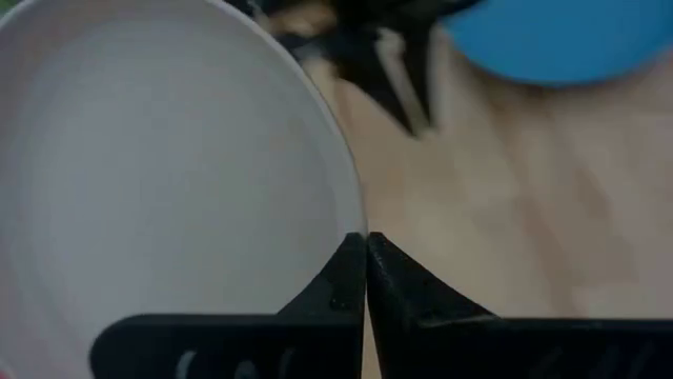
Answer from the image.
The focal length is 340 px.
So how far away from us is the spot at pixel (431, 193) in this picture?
The spot at pixel (431, 193) is at a depth of 292 mm.
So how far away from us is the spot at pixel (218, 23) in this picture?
The spot at pixel (218, 23) is at a depth of 124 mm.
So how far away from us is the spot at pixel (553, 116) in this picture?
The spot at pixel (553, 116) is at a depth of 284 mm.
